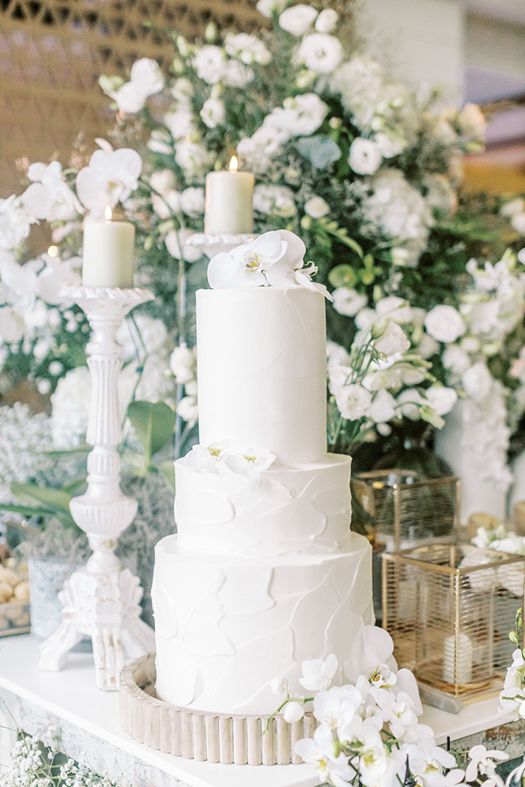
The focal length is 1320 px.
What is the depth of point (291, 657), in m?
1.441
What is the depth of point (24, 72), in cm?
207.9
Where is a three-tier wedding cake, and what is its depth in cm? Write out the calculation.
Position in the image: (260, 513)
Endpoints: (247, 711), (269, 286)
Apparent span = sqrt((269 - 247)**2 + (711 - 286)**2) = 426 px
Physical span ~ 47.2 cm
Depth = focal length * physical span / apparent span = 1320 * 47.2 / 426 = 146.3 cm
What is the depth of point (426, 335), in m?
2.057
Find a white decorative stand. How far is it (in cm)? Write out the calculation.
Position in the image: (102, 510)
Endpoints: (99, 686), (109, 290)
Apparent span = sqrt((109 - 99)**2 + (686 - 290)**2) = 396 px
Physical span ~ 51.2 cm
Depth = focal length * physical span / apparent span = 1320 * 51.2 / 396 = 170.7 cm
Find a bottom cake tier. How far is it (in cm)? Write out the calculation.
Position in the image: (254, 621)
Endpoints: (157, 646), (371, 591)
Apparent span = sqrt((371 - 157)**2 + (646 - 591)**2) = 221 px
Physical span ~ 24.3 cm
Depth = focal length * physical span / apparent span = 1320 * 24.3 / 221 = 145.1 cm
